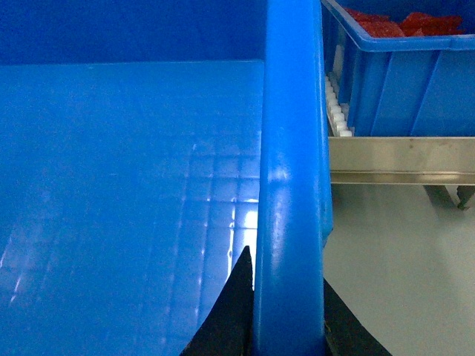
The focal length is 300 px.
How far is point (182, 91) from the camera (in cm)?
29.4
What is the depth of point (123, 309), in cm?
22.1
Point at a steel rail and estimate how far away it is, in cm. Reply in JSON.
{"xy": [401, 159], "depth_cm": 52.2}
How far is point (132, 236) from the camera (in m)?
0.24
